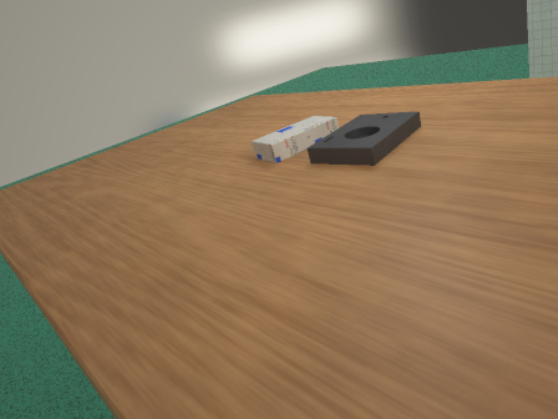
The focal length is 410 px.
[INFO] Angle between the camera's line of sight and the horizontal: 24°
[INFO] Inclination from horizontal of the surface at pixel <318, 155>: 89°
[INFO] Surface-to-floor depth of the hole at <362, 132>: 1.2 cm
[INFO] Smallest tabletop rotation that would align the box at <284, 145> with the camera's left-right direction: 34°
